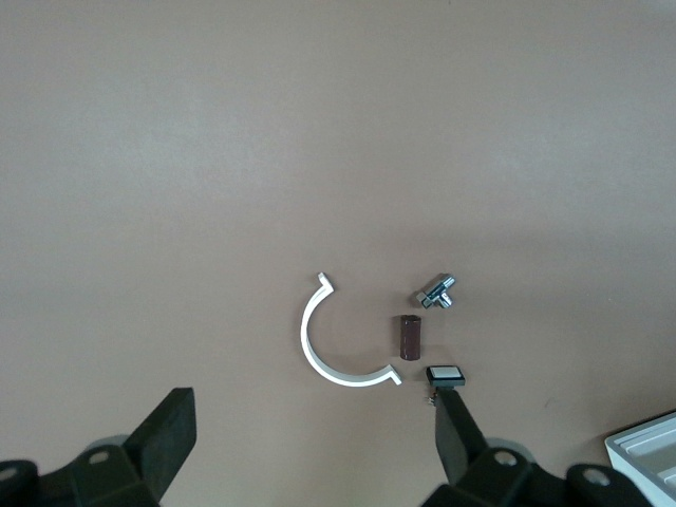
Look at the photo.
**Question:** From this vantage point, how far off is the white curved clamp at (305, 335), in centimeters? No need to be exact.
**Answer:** 58 centimeters

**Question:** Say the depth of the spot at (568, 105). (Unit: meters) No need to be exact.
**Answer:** 0.56 meters

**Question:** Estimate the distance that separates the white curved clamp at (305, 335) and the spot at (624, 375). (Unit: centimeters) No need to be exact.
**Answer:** 51 centimeters

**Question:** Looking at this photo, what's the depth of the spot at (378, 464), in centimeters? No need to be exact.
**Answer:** 65 centimeters

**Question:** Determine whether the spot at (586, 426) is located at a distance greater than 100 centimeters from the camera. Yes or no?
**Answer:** no

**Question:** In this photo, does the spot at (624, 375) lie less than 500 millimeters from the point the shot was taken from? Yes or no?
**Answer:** no

